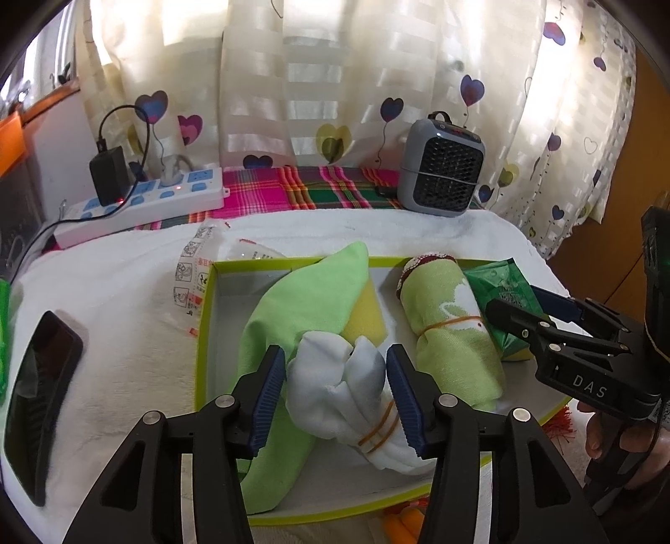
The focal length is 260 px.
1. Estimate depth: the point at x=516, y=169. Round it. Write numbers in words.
nineteen inches
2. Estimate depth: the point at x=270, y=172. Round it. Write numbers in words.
fourteen inches
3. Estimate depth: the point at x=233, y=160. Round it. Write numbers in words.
thirteen inches
